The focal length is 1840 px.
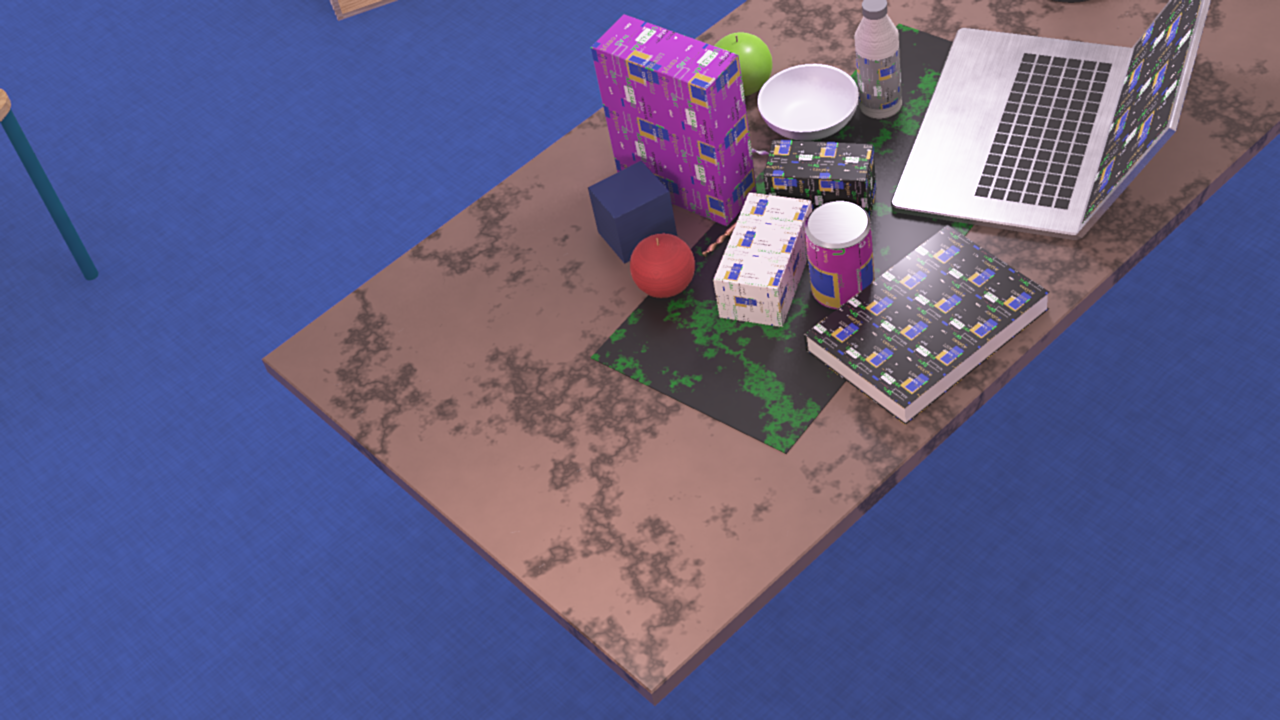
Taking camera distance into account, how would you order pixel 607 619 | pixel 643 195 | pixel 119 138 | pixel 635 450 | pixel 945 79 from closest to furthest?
1. pixel 607 619
2. pixel 635 450
3. pixel 643 195
4. pixel 945 79
5. pixel 119 138

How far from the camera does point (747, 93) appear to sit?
93.17 inches

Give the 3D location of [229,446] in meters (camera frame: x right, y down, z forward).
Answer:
(-0.727, 0.153, 3.260)

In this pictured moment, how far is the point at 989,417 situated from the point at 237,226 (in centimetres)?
153.3

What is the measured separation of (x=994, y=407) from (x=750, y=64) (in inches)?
38.30

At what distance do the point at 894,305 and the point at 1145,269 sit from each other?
128.9 centimetres

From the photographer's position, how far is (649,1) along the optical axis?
3.904 meters

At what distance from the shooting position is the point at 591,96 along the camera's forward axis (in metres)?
3.732

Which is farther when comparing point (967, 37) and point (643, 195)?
point (967, 37)

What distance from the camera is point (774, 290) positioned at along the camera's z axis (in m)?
2.076

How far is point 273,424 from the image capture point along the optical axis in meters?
3.279

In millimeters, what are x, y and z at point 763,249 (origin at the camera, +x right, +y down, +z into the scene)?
(142, -127, 2115)

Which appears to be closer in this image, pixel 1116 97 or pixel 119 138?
pixel 1116 97

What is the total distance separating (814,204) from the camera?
219.7 centimetres

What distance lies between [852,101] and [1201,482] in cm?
100.5

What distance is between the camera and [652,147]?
2219 millimetres

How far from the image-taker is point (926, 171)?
2.235 m

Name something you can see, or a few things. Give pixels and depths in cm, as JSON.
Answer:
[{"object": "book", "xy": [926, 323], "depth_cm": 205.5}, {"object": "can", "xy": [839, 252], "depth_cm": 204.8}]
